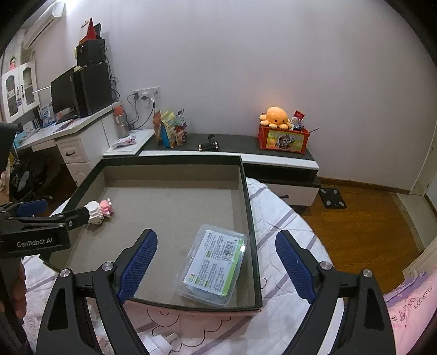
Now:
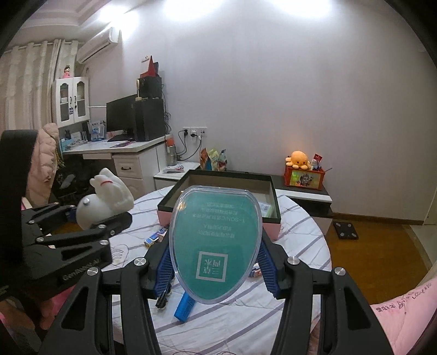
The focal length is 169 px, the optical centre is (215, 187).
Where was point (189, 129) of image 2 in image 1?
[140, 91]
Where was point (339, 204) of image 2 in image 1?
[324, 167]
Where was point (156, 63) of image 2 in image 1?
[98, 25]
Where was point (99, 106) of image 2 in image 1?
[46, 87]
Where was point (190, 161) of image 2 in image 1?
[144, 128]
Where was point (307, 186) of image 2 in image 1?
[288, 149]
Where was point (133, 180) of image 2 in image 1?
[80, 165]
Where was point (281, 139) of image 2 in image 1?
[253, 93]
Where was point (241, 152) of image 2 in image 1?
[203, 111]
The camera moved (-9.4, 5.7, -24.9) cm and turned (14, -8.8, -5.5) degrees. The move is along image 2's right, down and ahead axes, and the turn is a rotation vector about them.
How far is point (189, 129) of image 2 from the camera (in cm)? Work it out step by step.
In image 1: (140, 91)
Lens distortion: too large to triangulate
Estimated depth ≈ 151.3 cm
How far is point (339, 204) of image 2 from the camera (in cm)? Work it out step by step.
In image 1: (324, 167)
Lens distortion: too large to triangulate
Estimated depth ≈ 138.6 cm
